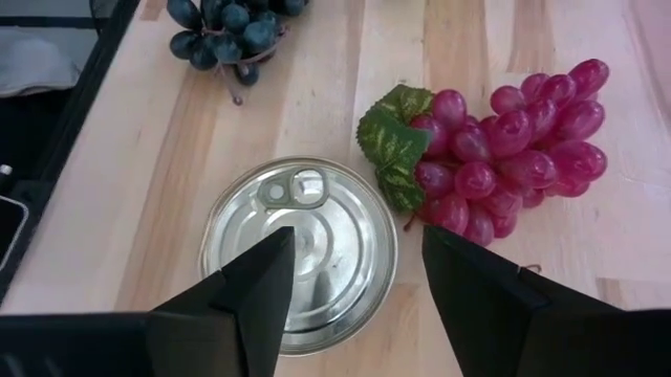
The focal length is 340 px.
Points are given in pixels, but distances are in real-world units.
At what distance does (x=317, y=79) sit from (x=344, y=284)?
0.484ft

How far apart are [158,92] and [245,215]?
0.143m

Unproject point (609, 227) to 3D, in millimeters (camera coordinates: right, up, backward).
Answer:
(147, -22, -180)

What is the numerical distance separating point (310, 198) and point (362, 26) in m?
0.156

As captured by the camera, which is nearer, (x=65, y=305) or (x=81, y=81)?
(x=65, y=305)

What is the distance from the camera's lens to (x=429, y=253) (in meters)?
0.103

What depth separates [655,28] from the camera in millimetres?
226

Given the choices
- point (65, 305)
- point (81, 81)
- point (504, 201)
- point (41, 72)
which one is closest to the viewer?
point (504, 201)

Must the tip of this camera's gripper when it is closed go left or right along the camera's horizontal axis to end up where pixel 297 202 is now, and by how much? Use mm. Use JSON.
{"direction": "left", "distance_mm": 27}

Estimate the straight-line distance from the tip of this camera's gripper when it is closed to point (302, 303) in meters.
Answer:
0.050

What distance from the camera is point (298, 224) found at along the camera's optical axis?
0.155m

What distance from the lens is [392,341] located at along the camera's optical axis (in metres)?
0.168

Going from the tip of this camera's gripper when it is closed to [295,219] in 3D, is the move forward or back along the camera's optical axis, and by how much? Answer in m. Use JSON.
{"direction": "forward", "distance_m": 0.047}

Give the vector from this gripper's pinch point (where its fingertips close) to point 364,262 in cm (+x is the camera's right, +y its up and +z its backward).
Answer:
(0.2, -1.4, -3.6)

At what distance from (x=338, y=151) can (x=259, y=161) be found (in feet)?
0.162

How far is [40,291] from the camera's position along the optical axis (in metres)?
0.193

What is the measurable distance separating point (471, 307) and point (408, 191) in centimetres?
9.6

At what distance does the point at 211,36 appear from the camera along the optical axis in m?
0.217

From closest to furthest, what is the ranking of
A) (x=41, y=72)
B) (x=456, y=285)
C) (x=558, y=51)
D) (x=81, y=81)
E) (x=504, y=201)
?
(x=456, y=285), (x=504, y=201), (x=558, y=51), (x=81, y=81), (x=41, y=72)

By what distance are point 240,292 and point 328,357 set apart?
0.123 m

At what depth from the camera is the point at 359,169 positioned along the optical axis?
0.205 metres

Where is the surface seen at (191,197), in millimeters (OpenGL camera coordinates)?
(-87, -7, -208)

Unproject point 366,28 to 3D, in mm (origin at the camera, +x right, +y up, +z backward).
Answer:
(24, 114, -248)

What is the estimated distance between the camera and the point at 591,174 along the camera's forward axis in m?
0.142

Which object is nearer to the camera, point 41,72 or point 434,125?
point 434,125

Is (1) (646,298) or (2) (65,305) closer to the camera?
(1) (646,298)

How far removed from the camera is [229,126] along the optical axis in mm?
225
